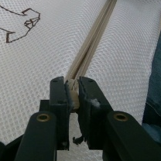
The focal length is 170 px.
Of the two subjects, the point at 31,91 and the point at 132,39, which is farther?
the point at 132,39

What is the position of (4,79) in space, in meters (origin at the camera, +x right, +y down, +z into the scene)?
(-0.074, -0.001, 0.154)

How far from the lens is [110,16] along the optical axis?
0.230m

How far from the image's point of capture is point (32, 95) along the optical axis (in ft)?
0.503

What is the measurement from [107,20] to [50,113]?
0.184 m

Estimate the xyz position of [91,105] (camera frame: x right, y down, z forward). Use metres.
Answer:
(0.004, 0.012, 0.079)

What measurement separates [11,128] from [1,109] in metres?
0.020

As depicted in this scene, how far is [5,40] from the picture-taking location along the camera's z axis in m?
0.176

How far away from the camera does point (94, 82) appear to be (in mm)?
102

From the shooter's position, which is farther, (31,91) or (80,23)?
(80,23)

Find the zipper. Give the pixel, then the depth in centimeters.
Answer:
(93, 40), 20.4 centimeters

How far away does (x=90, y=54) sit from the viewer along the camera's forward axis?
19.3 centimetres

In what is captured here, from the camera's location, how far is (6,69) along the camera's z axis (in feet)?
0.524

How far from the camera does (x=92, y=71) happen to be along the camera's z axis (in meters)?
0.182

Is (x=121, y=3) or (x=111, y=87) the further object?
(x=121, y=3)

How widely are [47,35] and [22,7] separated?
57 mm

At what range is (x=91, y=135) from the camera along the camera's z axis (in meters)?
0.079

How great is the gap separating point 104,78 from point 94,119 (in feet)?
0.355
